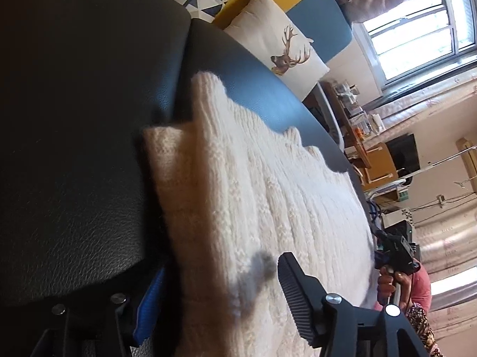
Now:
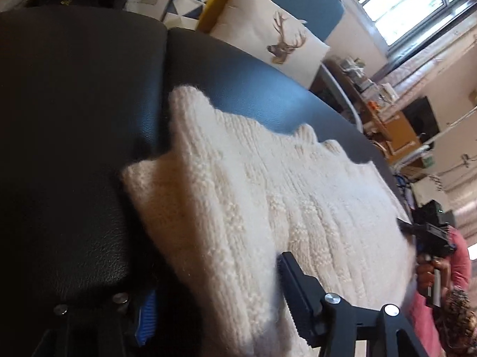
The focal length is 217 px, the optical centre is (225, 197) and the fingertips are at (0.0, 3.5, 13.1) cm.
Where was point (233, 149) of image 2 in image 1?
[240, 136]
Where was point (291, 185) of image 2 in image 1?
[283, 173]
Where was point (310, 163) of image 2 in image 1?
[296, 160]
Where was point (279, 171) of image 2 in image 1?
[273, 161]
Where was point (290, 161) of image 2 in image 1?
[281, 155]
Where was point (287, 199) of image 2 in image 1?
[281, 183]
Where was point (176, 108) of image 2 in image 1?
[200, 91]
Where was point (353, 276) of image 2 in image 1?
[326, 260]
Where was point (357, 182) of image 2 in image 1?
[332, 186]
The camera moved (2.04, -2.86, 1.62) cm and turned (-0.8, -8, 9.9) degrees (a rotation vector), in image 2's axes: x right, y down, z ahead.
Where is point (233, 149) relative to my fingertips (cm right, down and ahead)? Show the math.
Match in image 1: (240, 136)
Lens distortion: too large to triangulate
Estimated depth ≈ 14.1 cm
Right of the camera = (x − centre x) × depth / focal length = (233 − 225) × 14.1 / 217 = 0.5 cm
Down from the camera = (y − centre y) × depth / focal length = (149 − 197) × 14.1 / 217 = -3.1 cm
From the fingertips = (right, down, depth) − fingertips = (0.5, -3.1, 14.1) − (0.0, 3.5, 13.1) = (0.5, -6.6, 1.0) cm
If I closed now, would that point be between the fingertips? no
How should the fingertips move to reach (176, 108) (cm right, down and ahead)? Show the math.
Match in image 1: (200, 91)
Lens distortion: large, but it has little effect on this depth
Without the rotation = (200, 91) rotated by (0.8, 8, -9.9) degrees = (212, 92)
Shift in x = 212 − 176 = 36 px
Pixels from centre = 212 − 225 = -13 px
Depth = (focal length × move right − pixels from centre × move ahead) / shift = (217 × 2.04 − (-13) × 1.62) / 36 = (442.68 − (-21.06)) / 36 = 463.74 / 36 = 12.9 cm
Right of the camera ≈ -3.1 cm
Down from the camera ≈ -5.8 cm
From the fingertips = (right, down, depth) − fingertips = (-3.1, -5.8, 12.9) − (0.0, 3.5, 13.1) = (-3.1, -9.3, -0.2) cm
If I closed now, would that point be between the fingertips? no
